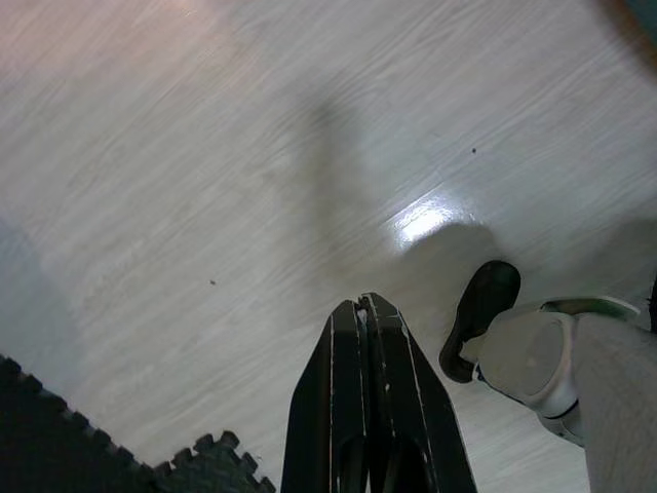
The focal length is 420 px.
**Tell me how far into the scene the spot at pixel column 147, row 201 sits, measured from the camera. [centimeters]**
70.3 centimetres.

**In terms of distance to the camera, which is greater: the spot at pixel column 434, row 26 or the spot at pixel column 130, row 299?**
The spot at pixel column 130, row 299.

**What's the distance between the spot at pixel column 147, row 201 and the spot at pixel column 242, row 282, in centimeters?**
21.3 centimetres.

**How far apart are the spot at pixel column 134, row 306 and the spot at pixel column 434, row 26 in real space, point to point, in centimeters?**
69.0 centimetres.

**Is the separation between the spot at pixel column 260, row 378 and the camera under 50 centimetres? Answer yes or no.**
No.

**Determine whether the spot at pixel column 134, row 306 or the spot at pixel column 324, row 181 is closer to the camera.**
The spot at pixel column 324, row 181.

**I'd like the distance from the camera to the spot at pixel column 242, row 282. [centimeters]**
69.1 centimetres.

